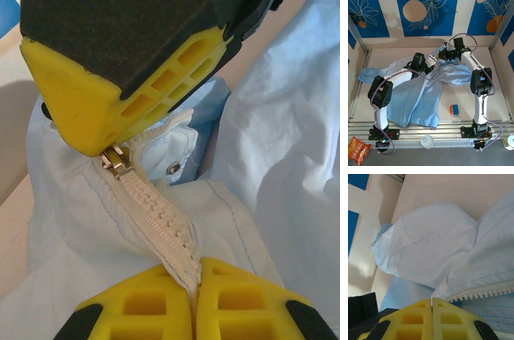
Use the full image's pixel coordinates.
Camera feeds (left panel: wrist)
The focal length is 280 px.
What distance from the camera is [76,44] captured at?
7.5 cm

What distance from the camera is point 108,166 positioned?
10.1 cm

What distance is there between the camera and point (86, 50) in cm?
7.4

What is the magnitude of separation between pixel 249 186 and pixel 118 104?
159 mm

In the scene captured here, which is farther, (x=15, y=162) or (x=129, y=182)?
(x=15, y=162)

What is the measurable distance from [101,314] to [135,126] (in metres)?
0.061

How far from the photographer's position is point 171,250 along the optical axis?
78mm

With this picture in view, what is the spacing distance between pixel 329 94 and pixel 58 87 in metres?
0.249

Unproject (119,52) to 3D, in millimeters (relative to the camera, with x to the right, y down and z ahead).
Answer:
(-13, -29, 71)

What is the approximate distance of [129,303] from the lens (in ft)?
0.231

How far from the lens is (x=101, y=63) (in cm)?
7.3

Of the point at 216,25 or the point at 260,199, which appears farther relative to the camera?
the point at 260,199

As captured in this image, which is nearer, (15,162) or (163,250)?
(163,250)

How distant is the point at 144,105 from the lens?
8.6 centimetres

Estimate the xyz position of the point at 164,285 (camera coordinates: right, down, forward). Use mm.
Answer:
(-1, 30, 74)

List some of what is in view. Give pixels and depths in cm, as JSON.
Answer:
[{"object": "closed whitish zipper", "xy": [155, 213], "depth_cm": 8.5}, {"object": "metal zipper slider", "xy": [116, 163], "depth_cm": 9.9}]

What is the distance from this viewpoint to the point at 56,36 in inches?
3.01

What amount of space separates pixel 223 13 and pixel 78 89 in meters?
0.043
